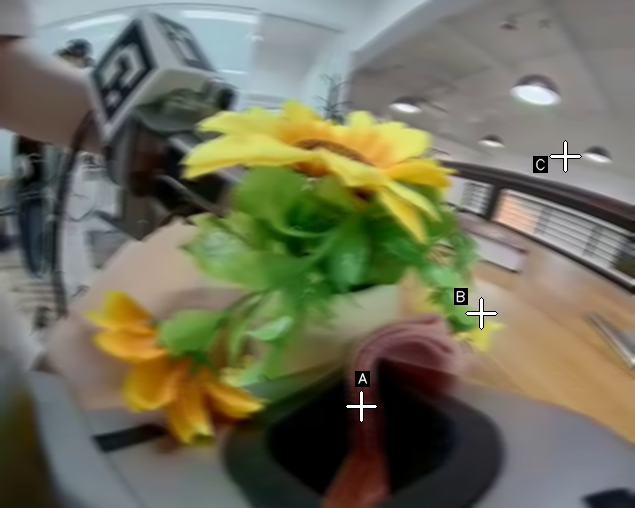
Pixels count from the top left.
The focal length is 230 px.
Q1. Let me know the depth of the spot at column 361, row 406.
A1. ~3.4 inches

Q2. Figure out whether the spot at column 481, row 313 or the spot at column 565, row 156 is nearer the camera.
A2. the spot at column 481, row 313

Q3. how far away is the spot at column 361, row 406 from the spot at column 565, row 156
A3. ~243.1 inches

